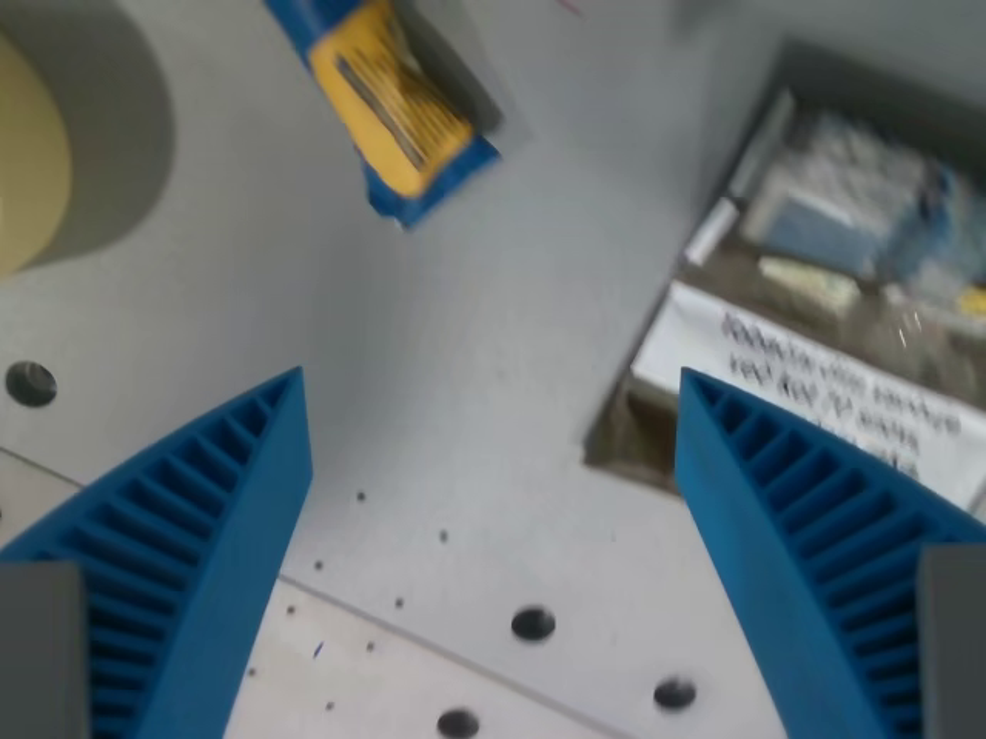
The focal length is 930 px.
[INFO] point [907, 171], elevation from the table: 29 mm
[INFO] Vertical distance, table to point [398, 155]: 30 mm
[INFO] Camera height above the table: 305 mm
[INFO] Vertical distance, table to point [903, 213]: 30 mm
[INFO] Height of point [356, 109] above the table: 30 mm
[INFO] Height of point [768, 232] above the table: 20 mm
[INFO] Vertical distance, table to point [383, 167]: 28 mm
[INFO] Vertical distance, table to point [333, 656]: 0 mm
